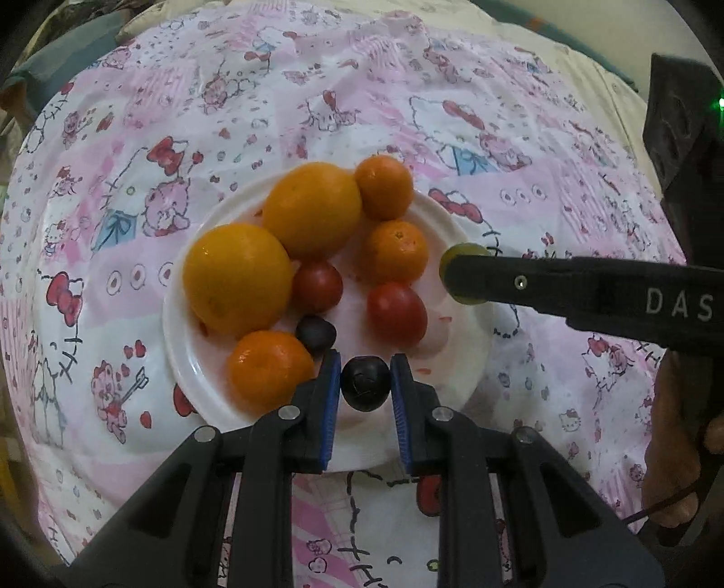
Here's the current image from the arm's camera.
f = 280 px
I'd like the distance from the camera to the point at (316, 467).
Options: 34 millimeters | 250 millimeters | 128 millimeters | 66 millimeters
66 millimeters

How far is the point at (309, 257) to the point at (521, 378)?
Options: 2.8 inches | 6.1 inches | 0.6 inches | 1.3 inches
6.1 inches

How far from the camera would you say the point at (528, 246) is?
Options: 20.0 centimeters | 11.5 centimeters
20.0 centimeters

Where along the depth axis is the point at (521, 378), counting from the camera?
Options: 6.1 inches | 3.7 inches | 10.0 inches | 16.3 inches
6.1 inches

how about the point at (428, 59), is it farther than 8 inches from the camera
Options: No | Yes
Yes

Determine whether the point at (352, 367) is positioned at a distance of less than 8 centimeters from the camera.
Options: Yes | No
No

